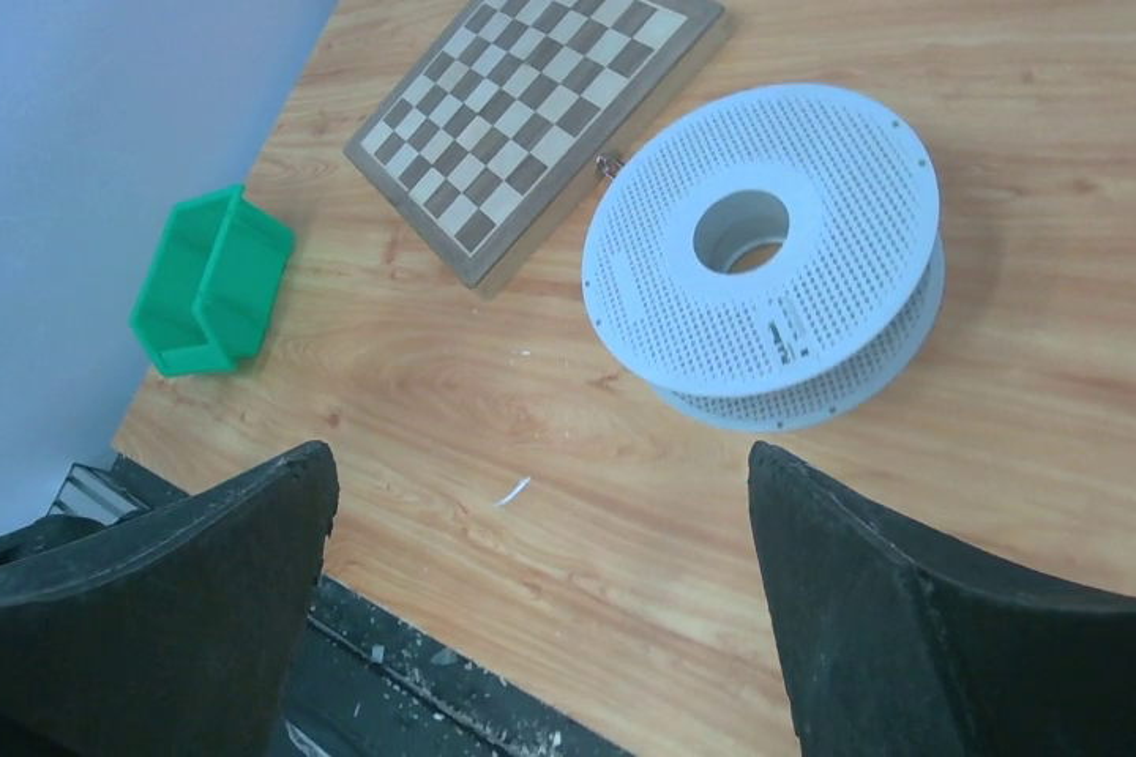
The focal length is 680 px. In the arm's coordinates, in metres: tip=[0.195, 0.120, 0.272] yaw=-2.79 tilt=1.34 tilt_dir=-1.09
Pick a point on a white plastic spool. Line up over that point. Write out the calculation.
White plastic spool: pixel (792, 166)
Spot straight below the gripper: (789, 590)
Error right in the image ≈ 0.047 m
Error up in the image ≈ 0.217 m
Image right, in the arm's axes = (cos(yaw), sin(yaw)) = (cos(-2.79), sin(-2.79)) = (-0.939, -0.344)
Image up, in the arm's axes = (-sin(yaw), cos(yaw)) = (0.344, -0.939)
Move = error right × image right + error up × image up = 0.047 × (-0.939, -0.344) + 0.217 × (0.344, -0.939) = (0.031, -0.220) m
Target = tip + move = (0.195, 0.120) + (0.031, -0.220) = (0.226, -0.100) m
Length of the move = √(0.031² + (-0.220)²) = 0.222 m
Already lined up (within 0.02 m)? 0.222 ≥ 0.02, so no
